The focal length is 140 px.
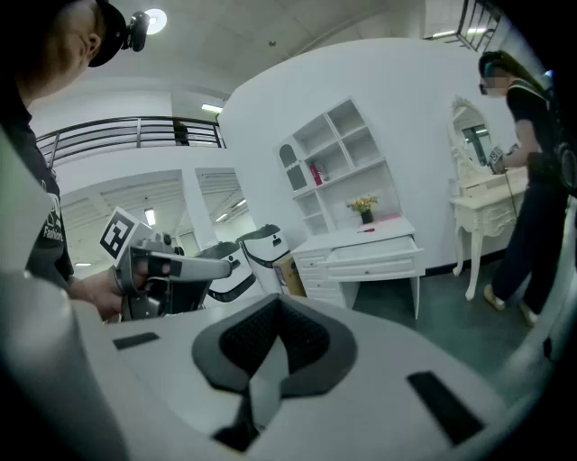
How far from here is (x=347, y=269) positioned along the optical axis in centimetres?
73.7

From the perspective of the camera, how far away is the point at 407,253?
52.2cm

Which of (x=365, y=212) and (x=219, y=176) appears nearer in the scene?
(x=365, y=212)

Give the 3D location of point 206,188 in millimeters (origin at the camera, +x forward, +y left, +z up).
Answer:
(3099, 1894, 1043)

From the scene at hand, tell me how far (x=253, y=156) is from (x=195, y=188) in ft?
3.49

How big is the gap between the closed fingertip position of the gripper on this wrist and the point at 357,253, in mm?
1033

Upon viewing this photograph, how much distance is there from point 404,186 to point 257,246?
1696 mm

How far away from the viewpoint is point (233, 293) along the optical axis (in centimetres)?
117.7

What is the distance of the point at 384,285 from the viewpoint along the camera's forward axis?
4.156ft

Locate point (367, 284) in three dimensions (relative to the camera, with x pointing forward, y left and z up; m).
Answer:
(1.430, -1.054, -0.676)

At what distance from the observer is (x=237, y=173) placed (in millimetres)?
2408

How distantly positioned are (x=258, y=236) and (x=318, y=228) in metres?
0.77

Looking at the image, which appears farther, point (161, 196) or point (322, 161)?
point (161, 196)

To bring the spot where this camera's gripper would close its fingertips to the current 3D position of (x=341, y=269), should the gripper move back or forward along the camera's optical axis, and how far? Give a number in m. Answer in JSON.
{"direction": "forward", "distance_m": 0.658}

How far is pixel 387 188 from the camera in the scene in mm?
1118

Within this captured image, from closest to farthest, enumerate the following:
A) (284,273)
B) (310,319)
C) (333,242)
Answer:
(310,319) → (333,242) → (284,273)

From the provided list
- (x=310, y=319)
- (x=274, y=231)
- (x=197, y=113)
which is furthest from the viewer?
(x=197, y=113)

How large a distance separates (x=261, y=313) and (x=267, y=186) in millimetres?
2101

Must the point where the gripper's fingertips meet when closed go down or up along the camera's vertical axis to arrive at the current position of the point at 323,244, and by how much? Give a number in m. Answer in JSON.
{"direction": "down", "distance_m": 0.076}

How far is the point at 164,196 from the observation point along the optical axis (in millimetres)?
2409

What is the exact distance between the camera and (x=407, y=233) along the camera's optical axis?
2.184 ft

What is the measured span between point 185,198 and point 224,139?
1.56m

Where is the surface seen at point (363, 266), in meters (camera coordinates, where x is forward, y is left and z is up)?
(0.669, -0.456, -0.206)

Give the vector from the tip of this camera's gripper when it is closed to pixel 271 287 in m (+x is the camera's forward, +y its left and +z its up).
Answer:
(1.457, 0.106, -0.648)

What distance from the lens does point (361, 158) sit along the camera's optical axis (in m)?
1.18

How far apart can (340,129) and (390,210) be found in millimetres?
994

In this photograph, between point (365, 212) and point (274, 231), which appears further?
point (274, 231)
